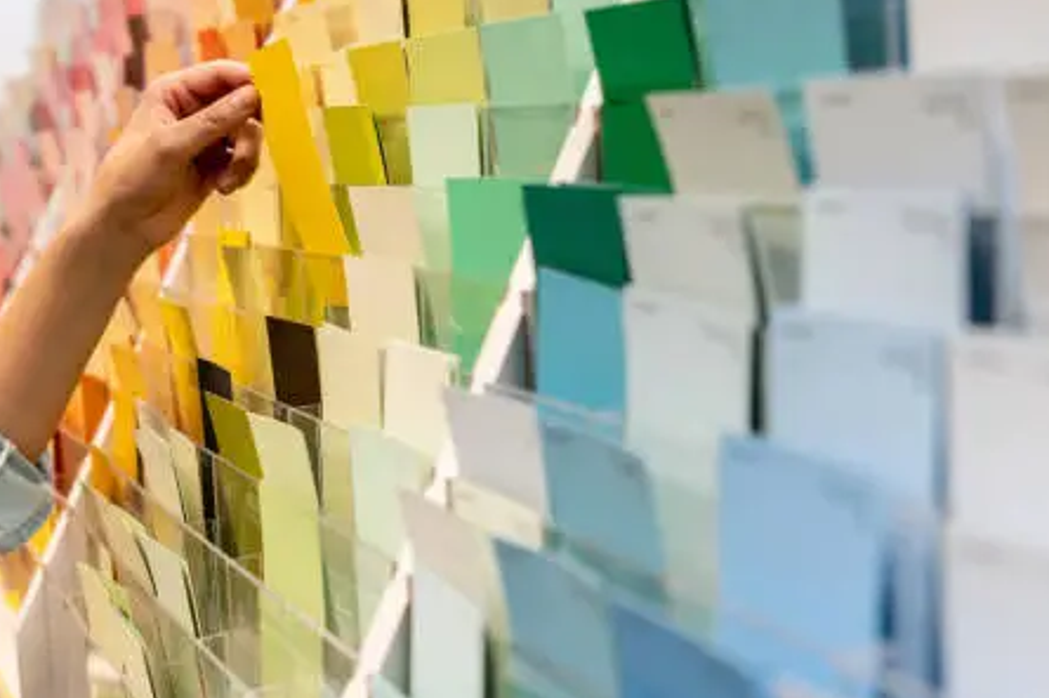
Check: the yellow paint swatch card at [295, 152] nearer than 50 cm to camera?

No.

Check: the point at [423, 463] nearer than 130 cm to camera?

Yes.

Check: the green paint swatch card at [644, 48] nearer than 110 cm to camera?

Yes.

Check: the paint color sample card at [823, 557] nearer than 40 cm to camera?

No.

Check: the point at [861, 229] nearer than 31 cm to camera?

No.

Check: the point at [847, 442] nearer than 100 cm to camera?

Yes.

